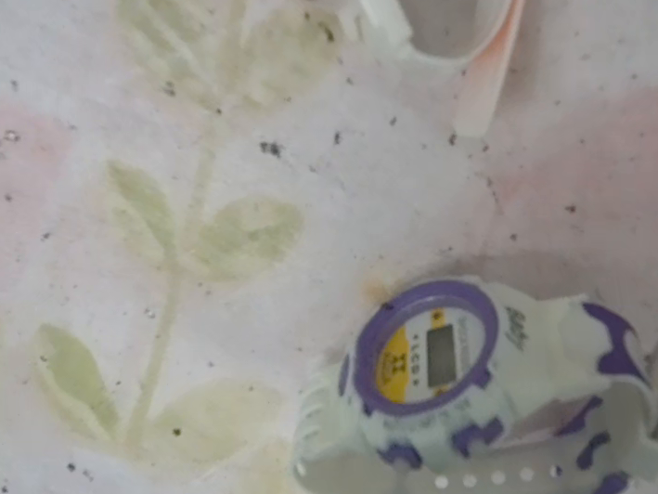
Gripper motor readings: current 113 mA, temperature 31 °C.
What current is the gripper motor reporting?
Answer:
113 mA
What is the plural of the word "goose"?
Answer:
Geese
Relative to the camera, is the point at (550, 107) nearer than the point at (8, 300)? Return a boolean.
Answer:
True
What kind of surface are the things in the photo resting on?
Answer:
They are on a pale, speckled surface printed with green leaves.
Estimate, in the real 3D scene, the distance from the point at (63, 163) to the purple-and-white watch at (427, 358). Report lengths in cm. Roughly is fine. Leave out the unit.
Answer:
8
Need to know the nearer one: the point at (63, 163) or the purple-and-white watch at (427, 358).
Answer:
purple-and-white watch at (427, 358)
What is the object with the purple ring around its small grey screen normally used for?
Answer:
Telling the time
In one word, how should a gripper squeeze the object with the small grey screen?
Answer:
Gently
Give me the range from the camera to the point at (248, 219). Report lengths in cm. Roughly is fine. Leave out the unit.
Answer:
12
